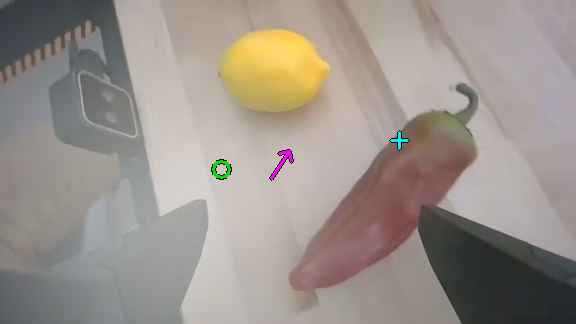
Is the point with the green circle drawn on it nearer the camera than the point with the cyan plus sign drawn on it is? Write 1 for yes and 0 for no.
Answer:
0
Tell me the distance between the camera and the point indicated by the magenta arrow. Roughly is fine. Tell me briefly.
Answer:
Maybe 20 centimeters.
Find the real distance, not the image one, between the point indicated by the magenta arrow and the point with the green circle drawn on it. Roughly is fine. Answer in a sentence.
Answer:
The distance is about 5 centimeters.
